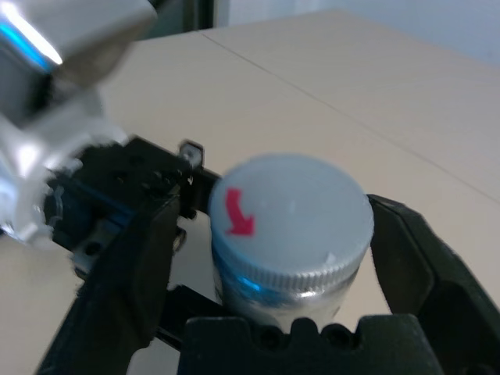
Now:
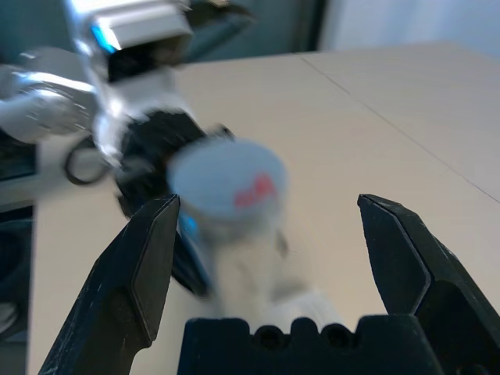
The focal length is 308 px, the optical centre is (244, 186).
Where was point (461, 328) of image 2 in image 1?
on the gripper
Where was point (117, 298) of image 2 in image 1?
on the gripper
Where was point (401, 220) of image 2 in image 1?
on the gripper
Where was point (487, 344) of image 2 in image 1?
on the gripper
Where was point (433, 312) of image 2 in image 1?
on the gripper
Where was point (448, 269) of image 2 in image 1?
on the gripper
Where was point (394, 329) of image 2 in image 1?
on the gripper
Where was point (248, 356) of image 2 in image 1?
on the gripper
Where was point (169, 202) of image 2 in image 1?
on the gripper
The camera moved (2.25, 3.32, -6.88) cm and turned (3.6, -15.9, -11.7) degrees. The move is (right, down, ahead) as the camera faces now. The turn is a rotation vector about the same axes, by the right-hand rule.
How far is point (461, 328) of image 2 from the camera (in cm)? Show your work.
Same point in image 1: it moves with the camera, so can't triangulate
Depth by eye ≈ 7.1 cm
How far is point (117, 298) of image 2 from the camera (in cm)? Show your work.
Same point in image 1: it moves with the camera, so can't triangulate
Depth by eye ≈ 7.9 cm
